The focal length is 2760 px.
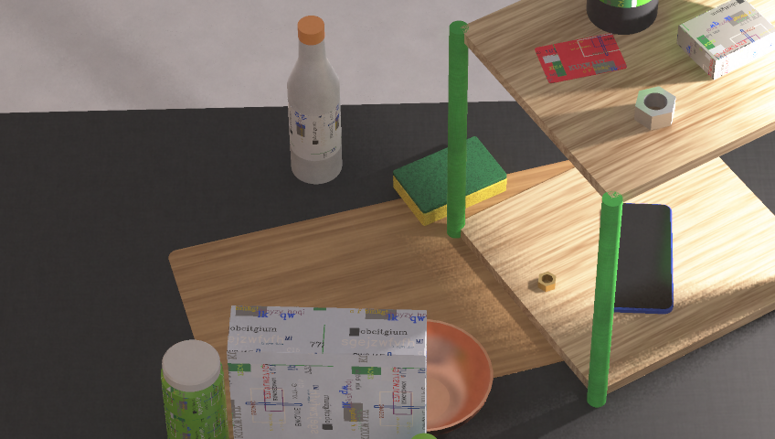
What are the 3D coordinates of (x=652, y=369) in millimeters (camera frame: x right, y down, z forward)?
(292, 165, 3031)

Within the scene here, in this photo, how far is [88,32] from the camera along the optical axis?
441.8 centimetres

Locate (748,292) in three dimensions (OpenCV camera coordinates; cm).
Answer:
(40.5, 8.1, 308.7)

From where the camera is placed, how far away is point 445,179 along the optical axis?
125.39 inches

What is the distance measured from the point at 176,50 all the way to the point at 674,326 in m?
1.535

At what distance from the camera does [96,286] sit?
3.120m

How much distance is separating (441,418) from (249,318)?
341 millimetres

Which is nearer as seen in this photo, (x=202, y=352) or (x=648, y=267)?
(x=202, y=352)

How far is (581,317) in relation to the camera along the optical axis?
10.056 feet

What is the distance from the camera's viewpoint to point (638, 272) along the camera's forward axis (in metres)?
3.098

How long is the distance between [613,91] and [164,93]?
62.27 inches

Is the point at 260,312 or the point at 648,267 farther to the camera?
the point at 648,267

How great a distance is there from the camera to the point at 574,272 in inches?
122.41

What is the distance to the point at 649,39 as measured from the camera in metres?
2.908

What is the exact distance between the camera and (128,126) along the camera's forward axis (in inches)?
129.30

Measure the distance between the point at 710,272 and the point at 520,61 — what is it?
1.267ft

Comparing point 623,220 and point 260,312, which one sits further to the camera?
point 623,220

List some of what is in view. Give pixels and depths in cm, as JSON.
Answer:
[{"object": "nut", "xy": [546, 277], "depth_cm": 309.8}]
